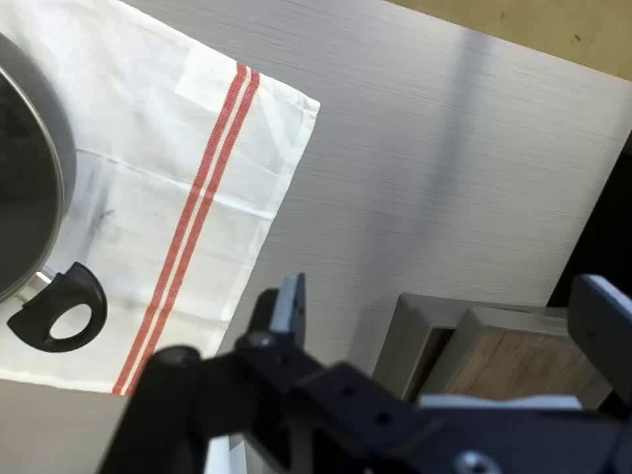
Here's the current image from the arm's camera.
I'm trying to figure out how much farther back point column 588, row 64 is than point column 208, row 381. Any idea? 50.6 inches
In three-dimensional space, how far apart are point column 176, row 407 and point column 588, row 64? 64.6 inches
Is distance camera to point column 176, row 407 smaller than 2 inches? No
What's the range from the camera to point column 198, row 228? 20.3 inches
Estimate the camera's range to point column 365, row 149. 20.4 inches
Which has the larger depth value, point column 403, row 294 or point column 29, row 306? Point column 403, row 294
